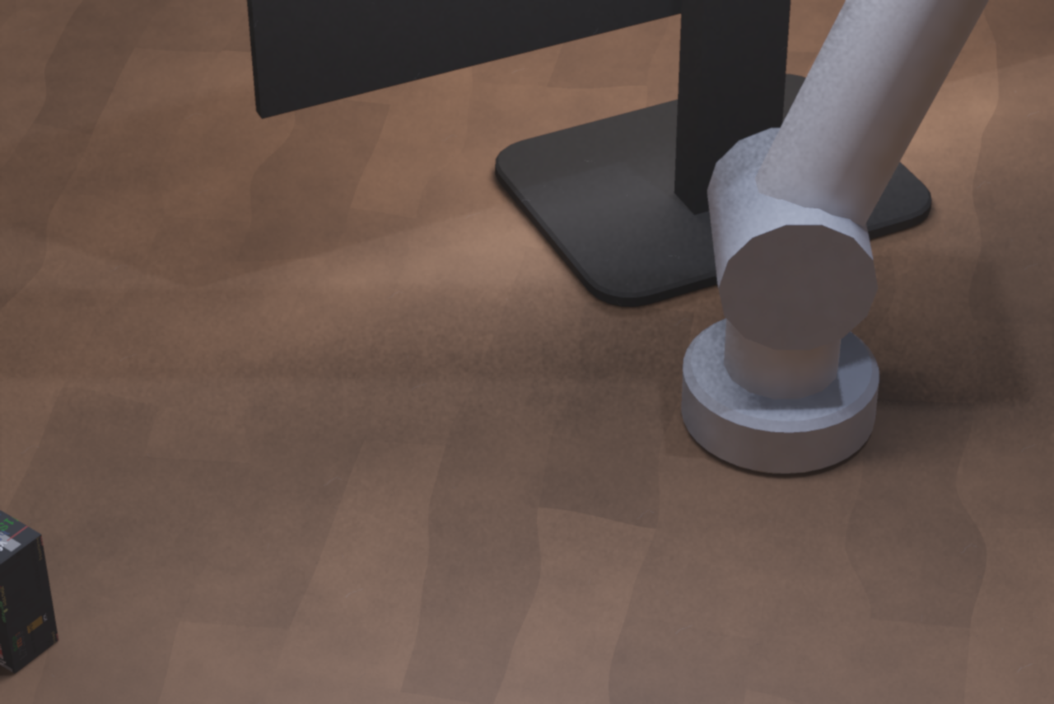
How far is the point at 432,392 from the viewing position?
135.1cm

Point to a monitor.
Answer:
[592,172]

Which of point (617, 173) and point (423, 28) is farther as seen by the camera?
point (617, 173)

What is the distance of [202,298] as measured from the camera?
4.650 ft

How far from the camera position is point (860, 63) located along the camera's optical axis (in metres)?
1.176

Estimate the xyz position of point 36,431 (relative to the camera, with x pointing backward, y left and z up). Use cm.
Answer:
(-132.7, 25.6, -4.1)

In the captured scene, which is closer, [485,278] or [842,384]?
[842,384]

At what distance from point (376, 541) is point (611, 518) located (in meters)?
0.118

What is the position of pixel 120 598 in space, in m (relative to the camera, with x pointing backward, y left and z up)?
(-1.228, 0.196, -0.119)

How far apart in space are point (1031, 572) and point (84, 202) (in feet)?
1.960

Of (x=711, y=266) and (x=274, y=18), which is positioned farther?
(x=711, y=266)

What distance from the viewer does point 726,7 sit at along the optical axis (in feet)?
4.539

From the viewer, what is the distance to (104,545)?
1258 mm

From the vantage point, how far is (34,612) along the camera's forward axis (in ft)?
3.875

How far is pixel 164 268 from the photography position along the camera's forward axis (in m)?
1.440

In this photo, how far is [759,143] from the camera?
1.268 m

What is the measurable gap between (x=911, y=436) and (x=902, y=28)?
253 millimetres

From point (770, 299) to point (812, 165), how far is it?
0.232 feet
